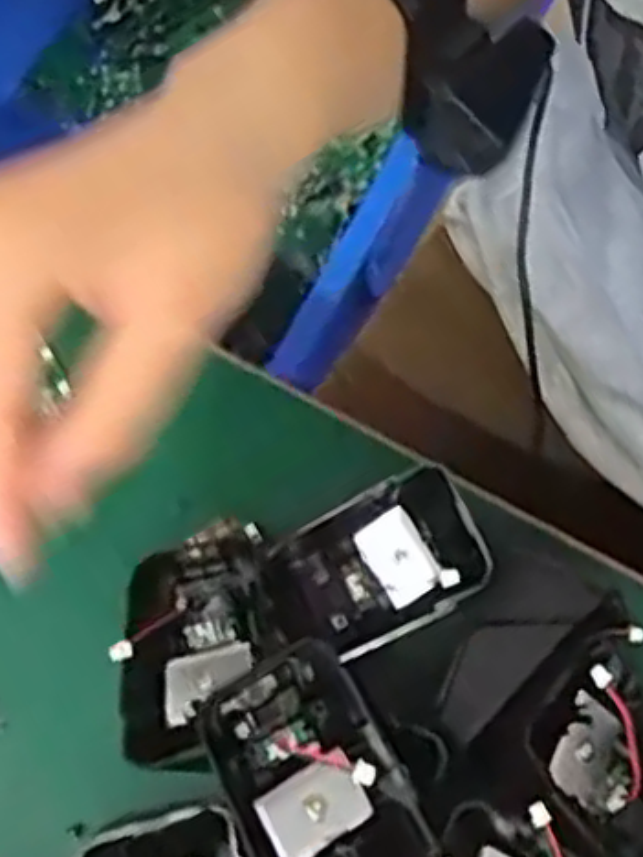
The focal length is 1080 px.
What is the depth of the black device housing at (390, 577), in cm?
34.7
